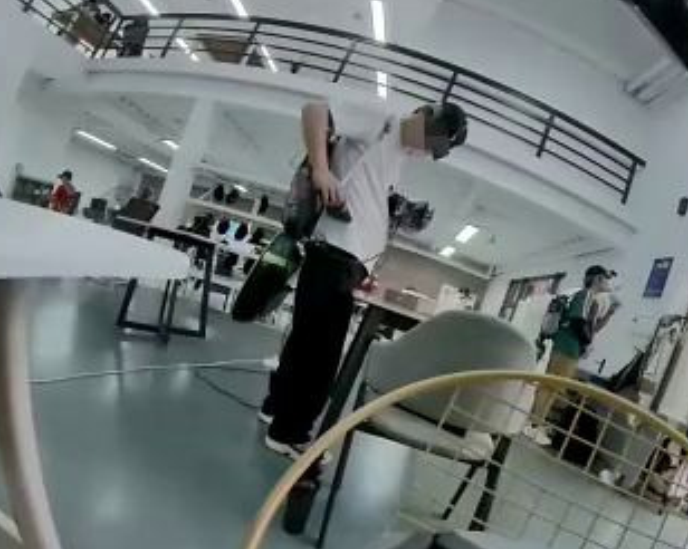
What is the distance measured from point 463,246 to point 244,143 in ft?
12.735

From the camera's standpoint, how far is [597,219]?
3291 mm

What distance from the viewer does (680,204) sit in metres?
2.432

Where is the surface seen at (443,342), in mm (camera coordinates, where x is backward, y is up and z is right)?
(-674, -139, 206)

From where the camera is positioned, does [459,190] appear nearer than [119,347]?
No

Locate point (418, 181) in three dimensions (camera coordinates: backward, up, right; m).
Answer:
(-4.636, 1.296, 0.975)

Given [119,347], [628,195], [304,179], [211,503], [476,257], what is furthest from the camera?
[476,257]

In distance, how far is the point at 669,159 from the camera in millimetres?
2890

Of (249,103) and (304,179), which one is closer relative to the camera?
(304,179)

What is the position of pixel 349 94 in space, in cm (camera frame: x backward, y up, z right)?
(-359.9, 190.8, -0.3)

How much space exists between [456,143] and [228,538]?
1.565 meters

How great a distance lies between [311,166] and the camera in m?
1.214

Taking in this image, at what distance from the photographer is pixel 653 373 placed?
205.9 cm

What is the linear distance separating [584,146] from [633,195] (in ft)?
2.898

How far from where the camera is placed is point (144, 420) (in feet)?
4.145

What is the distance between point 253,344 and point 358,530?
2.139m

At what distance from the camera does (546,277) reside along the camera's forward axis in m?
4.404

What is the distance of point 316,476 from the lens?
2.842 ft

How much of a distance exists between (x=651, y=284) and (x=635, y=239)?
2.550 ft

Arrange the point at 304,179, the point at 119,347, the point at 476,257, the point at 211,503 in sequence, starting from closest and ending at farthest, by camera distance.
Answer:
the point at 211,503
the point at 304,179
the point at 119,347
the point at 476,257

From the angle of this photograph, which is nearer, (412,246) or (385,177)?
(385,177)

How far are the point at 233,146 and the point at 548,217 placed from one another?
486.9 centimetres

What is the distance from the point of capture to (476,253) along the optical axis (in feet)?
16.974
